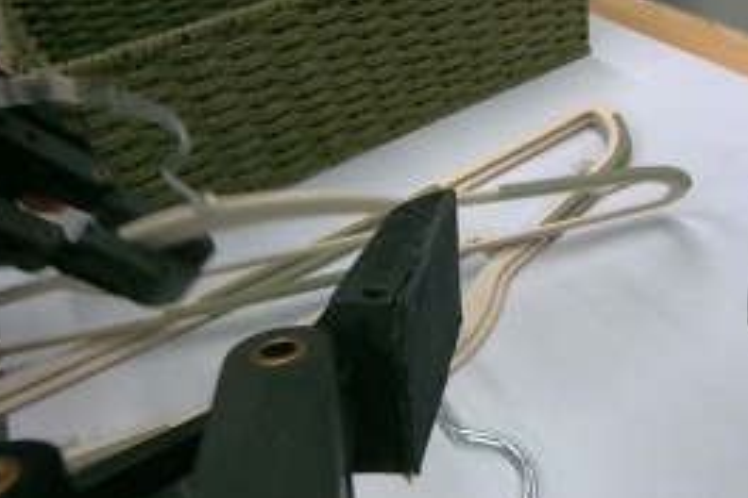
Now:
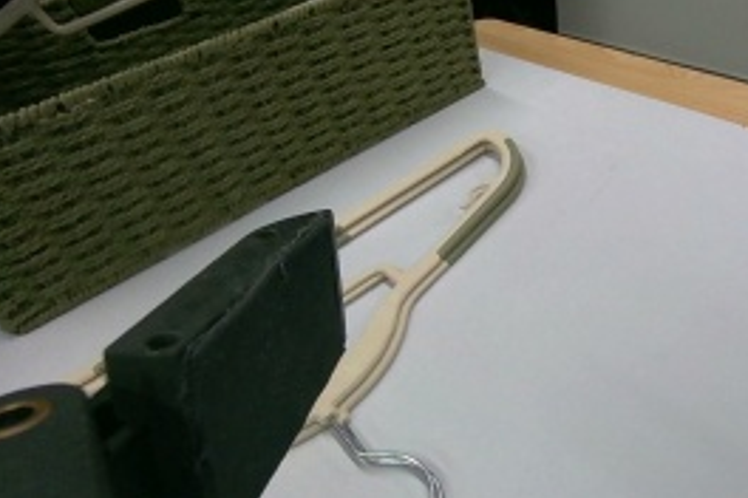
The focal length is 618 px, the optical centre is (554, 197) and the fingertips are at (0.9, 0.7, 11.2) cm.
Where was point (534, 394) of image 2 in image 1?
[632, 391]
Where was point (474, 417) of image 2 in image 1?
[570, 406]
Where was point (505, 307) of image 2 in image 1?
[606, 293]
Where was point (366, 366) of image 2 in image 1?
[464, 337]
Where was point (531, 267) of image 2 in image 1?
[634, 254]
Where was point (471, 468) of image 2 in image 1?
[563, 457]
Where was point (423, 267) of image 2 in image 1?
[523, 240]
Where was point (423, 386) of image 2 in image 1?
[518, 366]
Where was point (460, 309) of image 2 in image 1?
[559, 290]
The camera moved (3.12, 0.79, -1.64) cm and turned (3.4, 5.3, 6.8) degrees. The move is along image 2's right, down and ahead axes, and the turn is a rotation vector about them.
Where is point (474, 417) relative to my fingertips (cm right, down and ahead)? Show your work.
Same point in image 1: (570, 406)
Lens distortion: small
Without the rotation = (570, 406) rotated by (-3.4, -5.3, -6.8) degrees = (540, 448)
Disparity in x = 540 - 474 = 66 px
Pixels from centre = 540 - 554 = -14 px
Depth = (focal length · move right - pixels from centre · move ahead) / disparity = (618 · 3.12 - (-14) · (-1.64)) / 66 = (1928.16 - 22.96) / 66 = 1905.2 / 66 = 28.9 cm
Right of the camera = (x - centre x) · depth / focal length = (474 - 554) · 28.9 / 618 = -3.7 cm
Down from the camera = (y - centre y) · depth / focal length = (417 - 197) · 28.9 / 618 = 10.3 cm
Offset = (right, down, depth) - fingertips = (-3.7, 10.3, 28.9) - (0.9, 0.7, 11.2) = (-4.6, 9.6, 17.7) cm
Between the fingers? no
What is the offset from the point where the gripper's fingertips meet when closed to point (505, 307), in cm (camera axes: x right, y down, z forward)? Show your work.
Same point in image 1: (606, 293)
Lens distortion: small
Without the rotation = (606, 293) rotated by (-3.4, -5.3, -6.8) degrees = (562, 327)
Disparity in x = 562 - 505 = 57 px
Pixels from centre = 562 - 554 = 8 px
Depth = (focal length · move right - pixels from centre · move ahead) / disparity = (618 · 3.12 - 8 · (-1.64)) / 57 = (1928.16 - (-13.12)) / 57 = 1941.28 / 57 = 34.1 cm
Right of the camera = (x - centre x) · depth / focal length = (505 - 554) · 34.1 / 618 = -2.7 cm
Down from the camera = (y - centre y) · depth / focal length = (307 - 197) · 34.1 / 618 = 6.1 cm
Offset = (right, down, depth) - fingertips = (-2.7, 6.1, 34.1) - (0.9, 0.7, 11.2) = (-3.6, 5.4, 22.9) cm
Between the fingers? no
